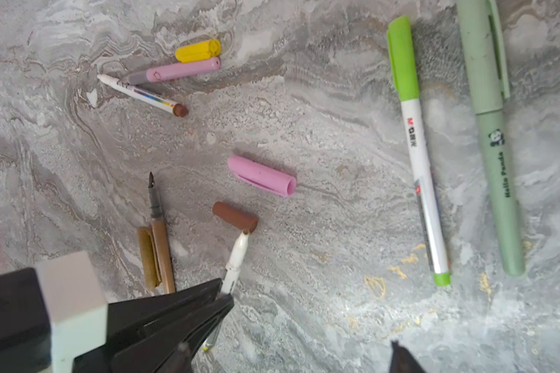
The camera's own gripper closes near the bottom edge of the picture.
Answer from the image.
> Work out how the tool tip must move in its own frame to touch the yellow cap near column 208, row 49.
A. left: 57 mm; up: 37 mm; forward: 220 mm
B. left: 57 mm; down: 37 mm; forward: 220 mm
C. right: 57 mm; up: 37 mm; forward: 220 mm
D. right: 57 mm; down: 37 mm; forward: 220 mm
A
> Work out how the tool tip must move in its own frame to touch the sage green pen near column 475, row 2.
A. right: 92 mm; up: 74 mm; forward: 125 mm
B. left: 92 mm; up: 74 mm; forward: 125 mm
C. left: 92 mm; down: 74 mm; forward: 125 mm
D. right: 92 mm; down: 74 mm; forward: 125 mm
A
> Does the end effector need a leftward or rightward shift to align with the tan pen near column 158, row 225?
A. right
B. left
B
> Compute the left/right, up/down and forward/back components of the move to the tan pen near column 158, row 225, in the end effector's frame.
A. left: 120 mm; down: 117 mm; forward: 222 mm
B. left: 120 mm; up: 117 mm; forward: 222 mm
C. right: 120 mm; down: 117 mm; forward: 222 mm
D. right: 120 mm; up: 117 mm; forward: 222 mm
A
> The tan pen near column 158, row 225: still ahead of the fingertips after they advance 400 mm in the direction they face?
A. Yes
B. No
B
